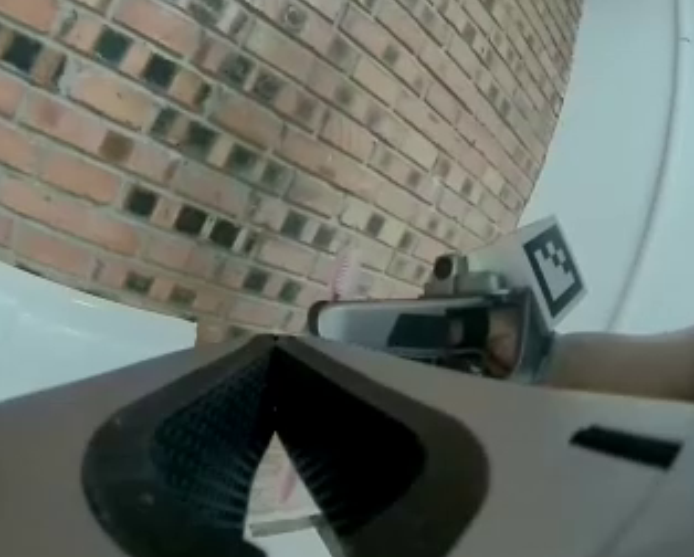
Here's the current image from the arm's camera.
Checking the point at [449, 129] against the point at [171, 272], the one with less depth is the point at [171, 272].
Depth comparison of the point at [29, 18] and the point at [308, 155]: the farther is the point at [308, 155].
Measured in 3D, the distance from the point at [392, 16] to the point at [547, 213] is 78 cm.
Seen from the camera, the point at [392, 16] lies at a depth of 50 cm.
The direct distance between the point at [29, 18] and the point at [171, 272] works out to 43 cm.
